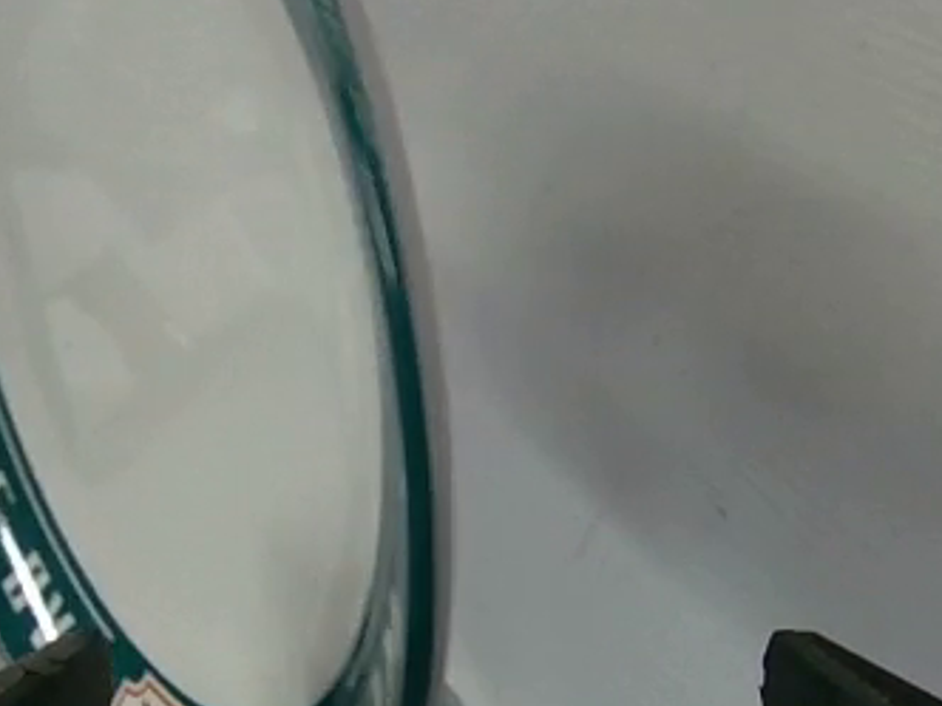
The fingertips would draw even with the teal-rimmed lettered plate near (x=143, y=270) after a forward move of 0.06 meters.
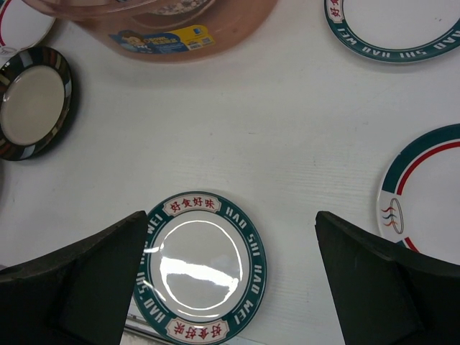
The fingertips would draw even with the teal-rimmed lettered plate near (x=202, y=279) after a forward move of 0.07 meters.
